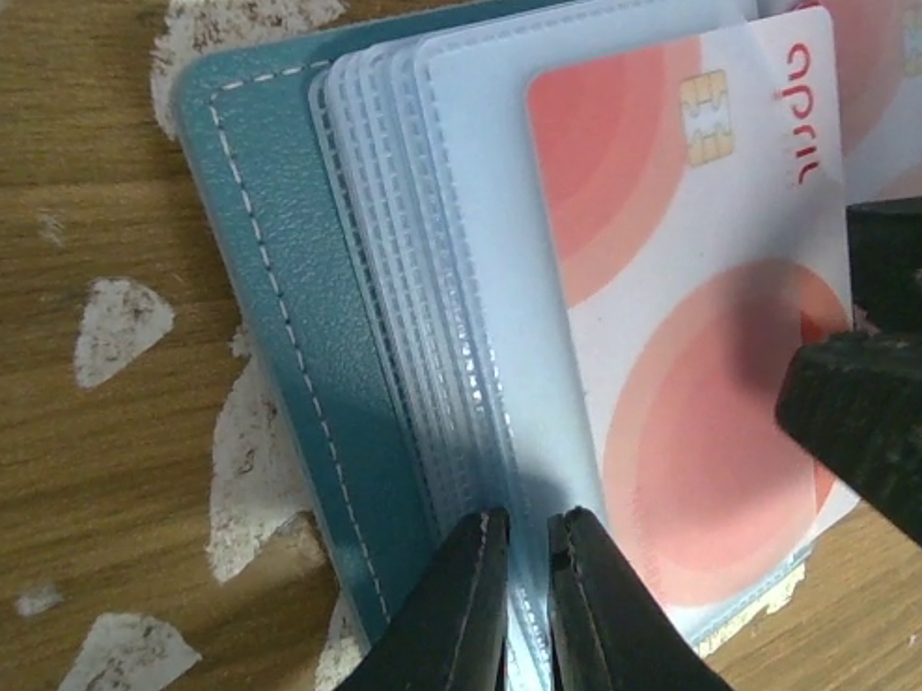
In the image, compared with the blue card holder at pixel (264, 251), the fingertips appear lower.
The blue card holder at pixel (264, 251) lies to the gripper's left.
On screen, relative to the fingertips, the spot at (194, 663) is lower.
